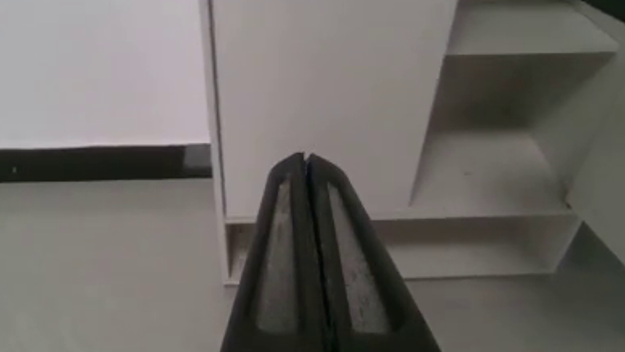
Q1. Does the surface at <106, 325> or the surface at <159, 238> sit farther from the camera?
A1. The surface at <159, 238>

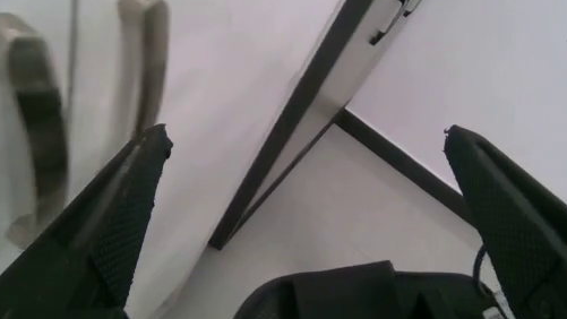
Q2. Does the surface at <423, 82> or the surface at <541, 28> sit farther from the camera?
A2. The surface at <423, 82>

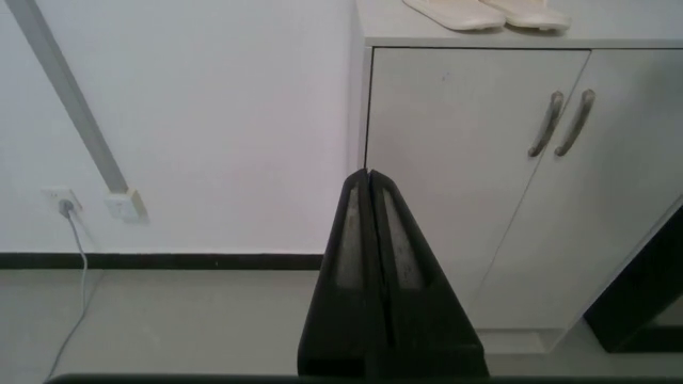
Q3. Does the surface at <418, 179> or the surface at <16, 248> sit farther from the camera?
A3. The surface at <16, 248>

